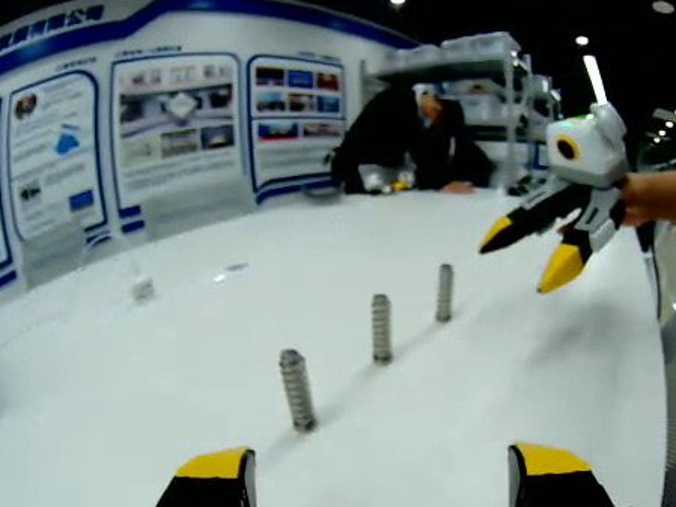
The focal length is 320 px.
> Please tell me whether pixel (551, 112) or pixel (295, 298) is farther from the camera.
Pixel (551, 112).
> Work out how far pixel (384, 33) is from the camera's viewpoint.
Around 281 cm.
> In the actual world, pixel (407, 418) is how far from pixel (205, 149)?
Around 225 cm.
> By what amount is pixel (205, 149) deeper than pixel (407, 418)?
Around 184 cm.
> Judging by depth only, is pixel (470, 101) nearer to the viewer than pixel (378, 334)? (Y/N)
N.
